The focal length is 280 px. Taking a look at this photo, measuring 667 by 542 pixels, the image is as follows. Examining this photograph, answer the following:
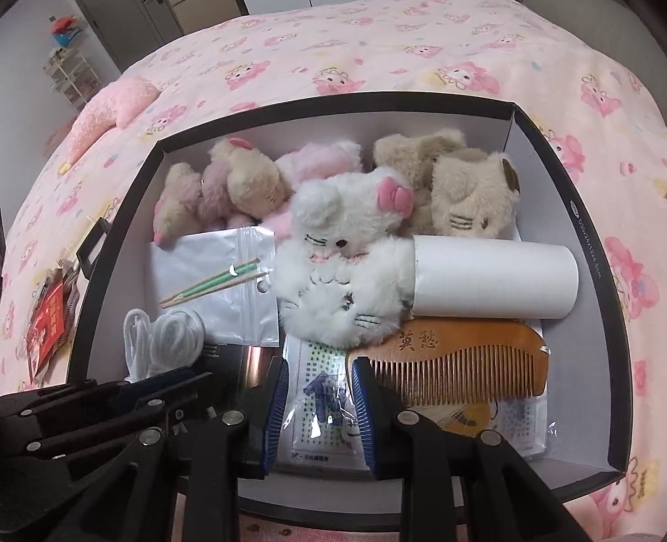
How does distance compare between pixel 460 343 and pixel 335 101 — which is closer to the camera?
pixel 460 343

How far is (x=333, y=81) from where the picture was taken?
332 mm

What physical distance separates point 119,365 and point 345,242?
0.573 feet

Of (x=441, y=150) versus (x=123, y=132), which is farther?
(x=123, y=132)

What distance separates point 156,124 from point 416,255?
1.706 feet

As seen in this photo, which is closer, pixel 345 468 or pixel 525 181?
pixel 345 468

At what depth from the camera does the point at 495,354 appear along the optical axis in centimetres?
13.3

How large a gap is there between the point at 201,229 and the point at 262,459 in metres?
0.166

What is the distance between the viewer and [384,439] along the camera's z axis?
71 millimetres

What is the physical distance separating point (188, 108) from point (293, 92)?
213 mm

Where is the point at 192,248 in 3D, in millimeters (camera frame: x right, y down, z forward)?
(-95, -17, 173)

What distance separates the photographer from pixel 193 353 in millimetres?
160

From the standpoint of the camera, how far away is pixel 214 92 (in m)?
0.391

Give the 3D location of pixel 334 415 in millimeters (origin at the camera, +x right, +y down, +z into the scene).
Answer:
(1, 81, 142)

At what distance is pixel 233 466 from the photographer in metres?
0.057

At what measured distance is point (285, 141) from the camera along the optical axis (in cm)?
19.9

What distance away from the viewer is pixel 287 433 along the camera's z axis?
0.141 metres

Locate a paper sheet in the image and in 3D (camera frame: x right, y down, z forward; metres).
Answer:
[318, 390], at (-0.008, 0.068, 0.151)
